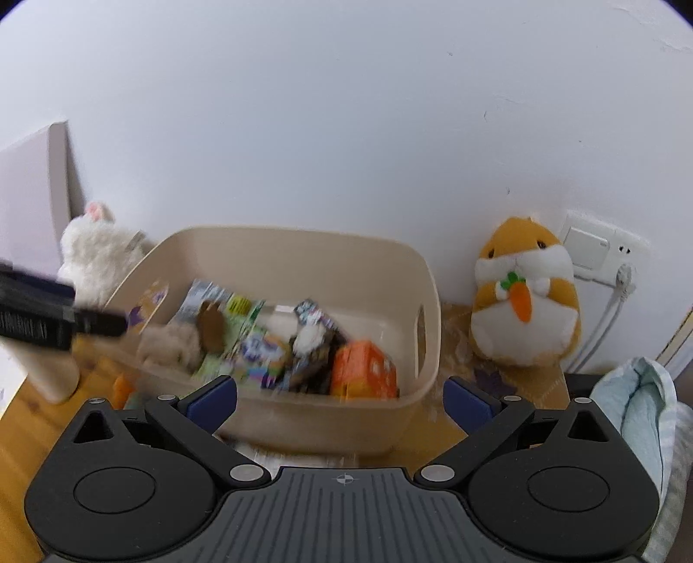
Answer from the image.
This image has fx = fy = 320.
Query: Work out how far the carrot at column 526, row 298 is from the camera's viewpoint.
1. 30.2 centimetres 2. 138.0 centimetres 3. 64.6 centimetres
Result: 1. 30.2 centimetres
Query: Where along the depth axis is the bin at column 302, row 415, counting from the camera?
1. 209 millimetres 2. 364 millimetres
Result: 1. 209 millimetres
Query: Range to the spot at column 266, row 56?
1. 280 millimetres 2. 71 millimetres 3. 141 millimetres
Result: 1. 280 millimetres
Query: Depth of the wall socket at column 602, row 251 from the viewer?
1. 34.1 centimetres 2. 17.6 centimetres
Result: 1. 34.1 centimetres
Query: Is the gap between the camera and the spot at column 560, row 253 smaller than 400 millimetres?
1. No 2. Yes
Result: 2. Yes
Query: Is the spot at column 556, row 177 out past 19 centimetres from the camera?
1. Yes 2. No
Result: 1. Yes
